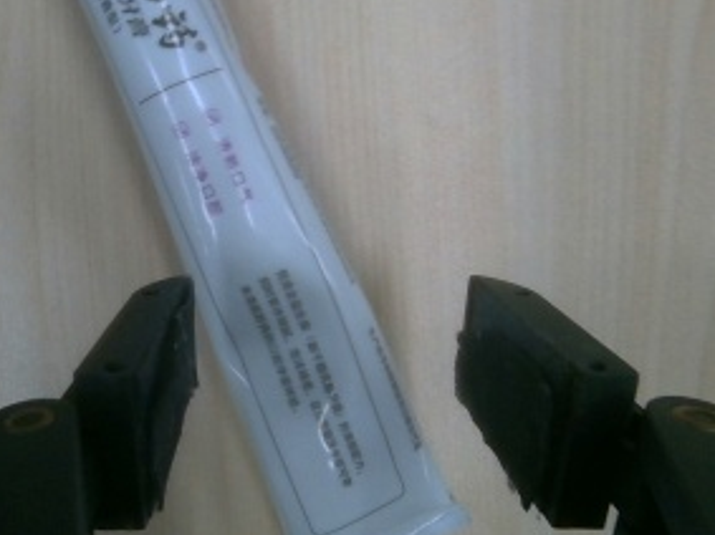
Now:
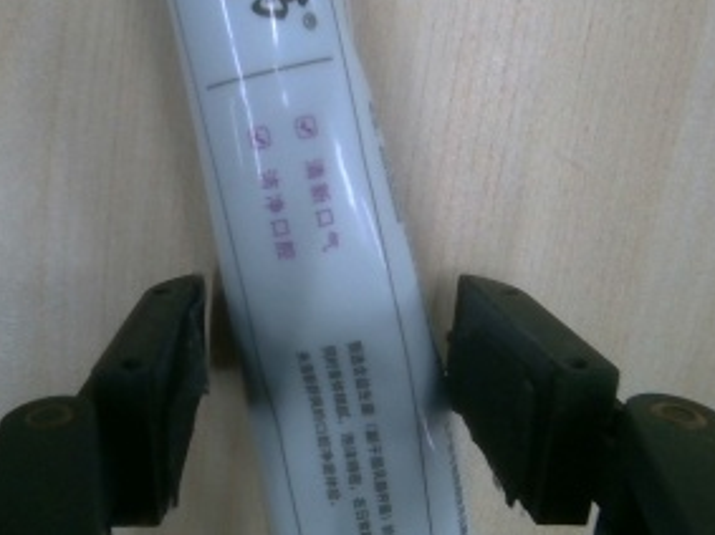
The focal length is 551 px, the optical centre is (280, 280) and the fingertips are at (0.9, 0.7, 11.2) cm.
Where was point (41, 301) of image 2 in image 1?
[42, 304]
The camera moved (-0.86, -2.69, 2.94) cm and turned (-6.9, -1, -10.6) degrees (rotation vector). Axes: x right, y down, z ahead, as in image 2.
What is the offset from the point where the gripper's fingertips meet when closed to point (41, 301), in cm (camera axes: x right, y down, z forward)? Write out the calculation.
In image 1: (42, 304)
Lens distortion: small
With the camera's turn undone = (42, 304) rotated by (6.9, 1, 10.6) degrees = (57, 195)
Shift in y = 195 − 301 = -106 px
Pixels from centre = 195 − 280 = -85 px
Depth = (focal length × move down − pixels from centre × move ahead) / shift = (551 × (-2.69) − (-85) × 2.94) / (-106) = (-1482.19 − (-249.9)) / (-106) = -1232.29 / (-106) = 11.6 cm
Right of the camera = (x − centre x) × depth / focal length = (41 − 280) × 11.6 / 551 = -5.0 cm
Down from the camera = (y − centre y) × depth / focal length = (301 − 280) × 11.6 / 551 = 0.4 cm
From the fingertips = (right, down, depth) − fingertips = (-5.0, 0.4, 11.6) − (0.9, 0.7, 11.2) = (-5.9, -0.3, 0.4) cm
Would the fingertips close on that exact spot? no
